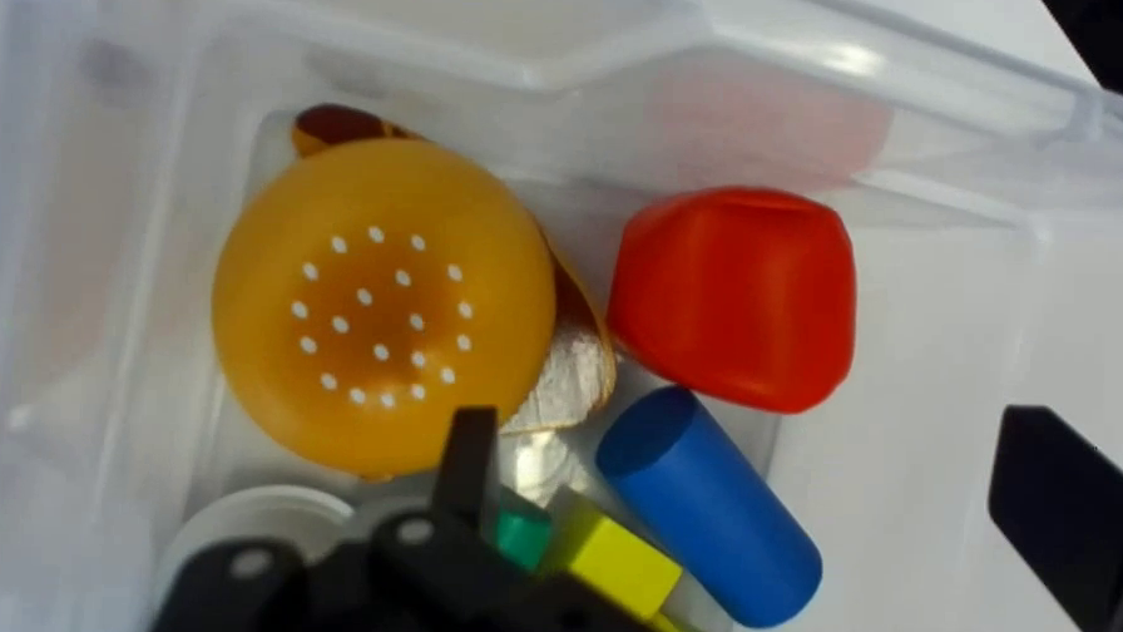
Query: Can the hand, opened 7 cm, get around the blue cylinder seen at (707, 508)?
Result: Yep
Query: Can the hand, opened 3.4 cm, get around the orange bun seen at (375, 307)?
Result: Nope
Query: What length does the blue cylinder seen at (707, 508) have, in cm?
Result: 6.7 cm
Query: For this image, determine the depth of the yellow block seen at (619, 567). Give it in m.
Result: 0.223 m
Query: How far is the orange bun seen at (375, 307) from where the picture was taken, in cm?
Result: 17.8 cm
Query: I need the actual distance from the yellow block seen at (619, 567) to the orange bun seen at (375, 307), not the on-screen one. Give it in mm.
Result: 91 mm
